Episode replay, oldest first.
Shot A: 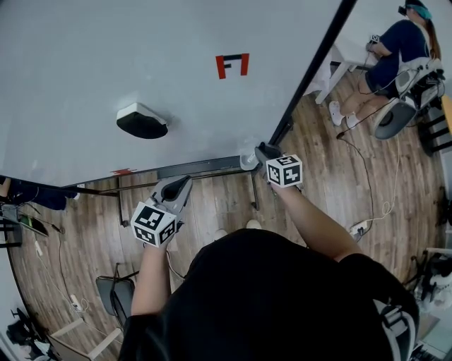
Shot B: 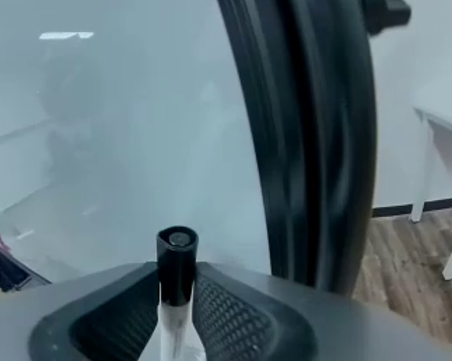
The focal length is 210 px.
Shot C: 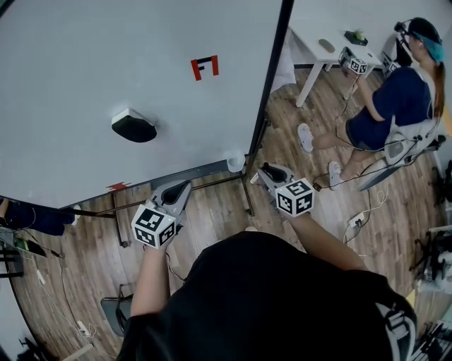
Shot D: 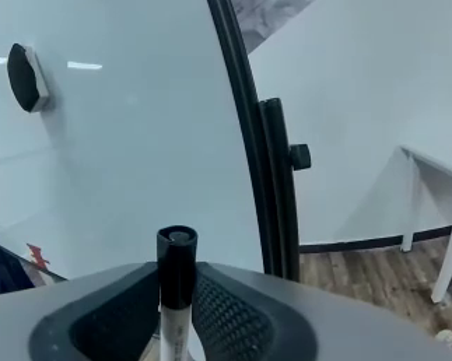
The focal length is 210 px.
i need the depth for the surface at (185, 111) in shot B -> 8 cm.
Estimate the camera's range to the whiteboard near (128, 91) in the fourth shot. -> 22 cm.
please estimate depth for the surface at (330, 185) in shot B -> 7 cm.
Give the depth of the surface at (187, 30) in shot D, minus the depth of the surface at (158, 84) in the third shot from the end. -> 10 cm.
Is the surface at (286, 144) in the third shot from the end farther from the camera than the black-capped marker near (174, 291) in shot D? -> No.
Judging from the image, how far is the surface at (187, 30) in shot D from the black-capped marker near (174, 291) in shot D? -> 22 cm.
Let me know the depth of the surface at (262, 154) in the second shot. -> 8 cm.
